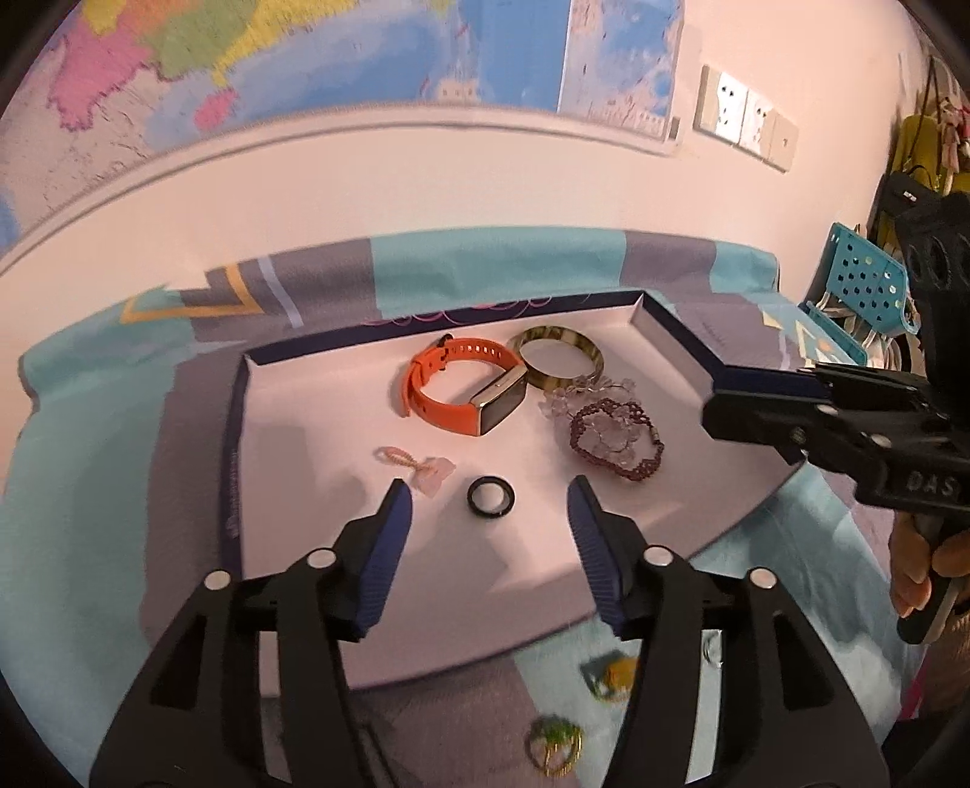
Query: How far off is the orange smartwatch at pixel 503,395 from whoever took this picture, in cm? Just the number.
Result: 19.2
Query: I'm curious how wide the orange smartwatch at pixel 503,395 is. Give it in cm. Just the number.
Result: 6.6
